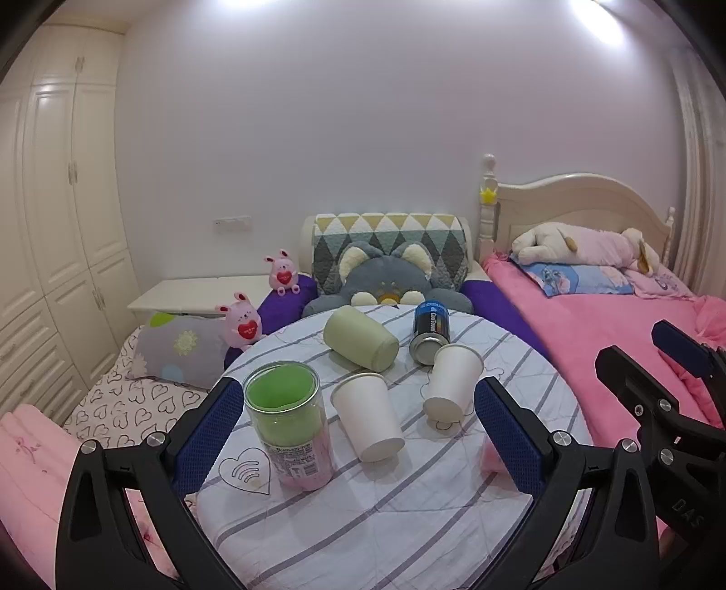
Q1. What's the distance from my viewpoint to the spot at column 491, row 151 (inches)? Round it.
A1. 42

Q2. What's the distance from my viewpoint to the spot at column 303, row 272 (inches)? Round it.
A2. 48

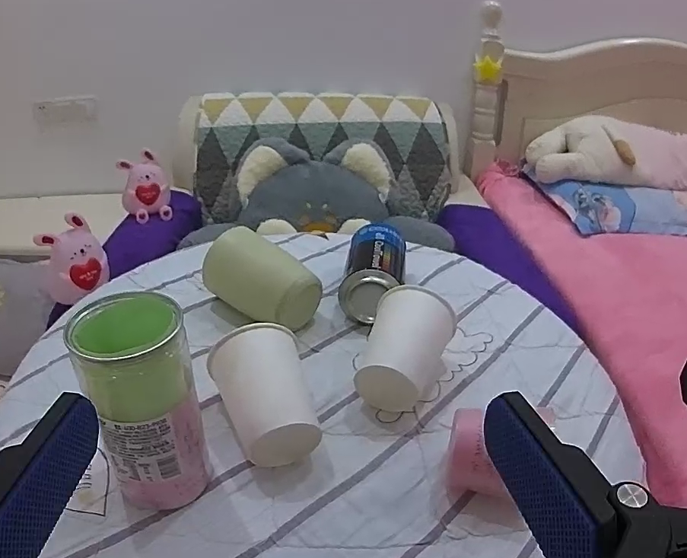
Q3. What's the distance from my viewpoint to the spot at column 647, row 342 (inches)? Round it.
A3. 27

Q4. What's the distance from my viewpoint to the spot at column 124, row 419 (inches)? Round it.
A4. 9

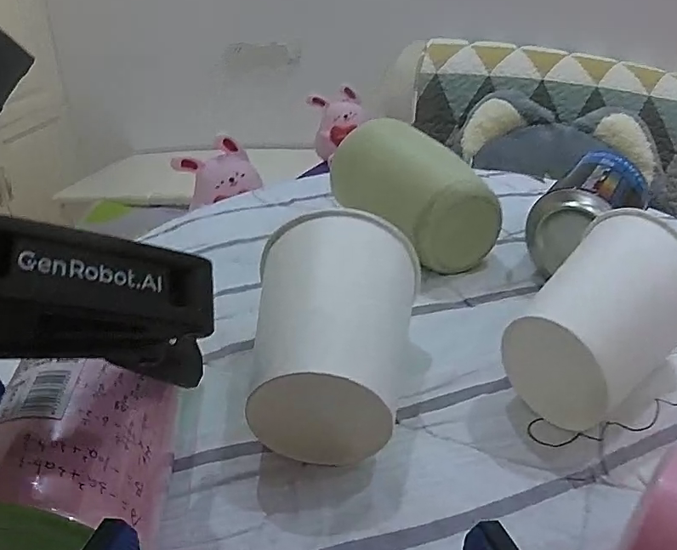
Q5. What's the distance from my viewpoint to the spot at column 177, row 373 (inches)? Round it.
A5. 6

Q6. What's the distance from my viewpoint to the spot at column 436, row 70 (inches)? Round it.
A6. 41

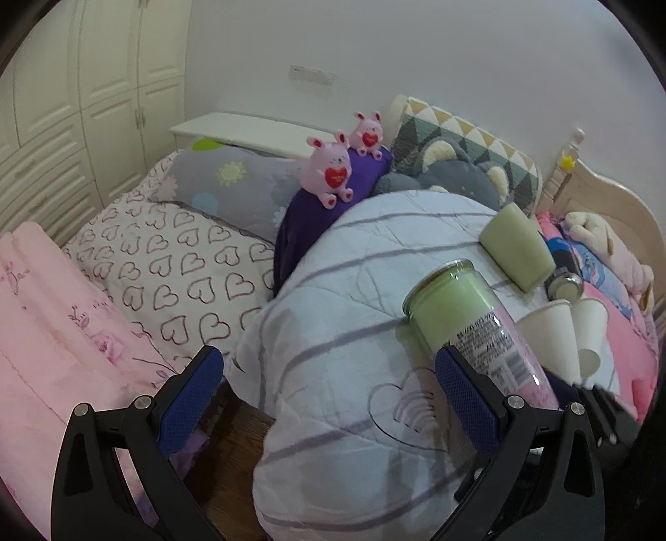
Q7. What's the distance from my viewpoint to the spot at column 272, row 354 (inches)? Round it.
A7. 9

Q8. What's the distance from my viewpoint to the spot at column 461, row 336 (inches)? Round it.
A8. 6

